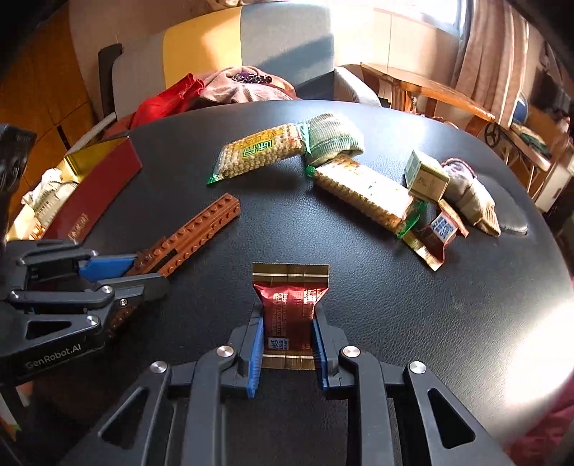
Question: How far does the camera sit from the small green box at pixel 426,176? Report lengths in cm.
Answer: 15.3 centimetres

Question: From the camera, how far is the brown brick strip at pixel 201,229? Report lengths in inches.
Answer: 6.1 inches

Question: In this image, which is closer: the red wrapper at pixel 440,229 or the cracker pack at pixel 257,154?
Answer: The red wrapper

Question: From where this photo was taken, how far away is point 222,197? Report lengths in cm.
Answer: 17.4 centimetres

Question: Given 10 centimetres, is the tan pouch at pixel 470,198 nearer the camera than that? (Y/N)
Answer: N

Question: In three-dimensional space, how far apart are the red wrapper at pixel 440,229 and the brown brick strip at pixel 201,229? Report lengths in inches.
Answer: 7.3 inches

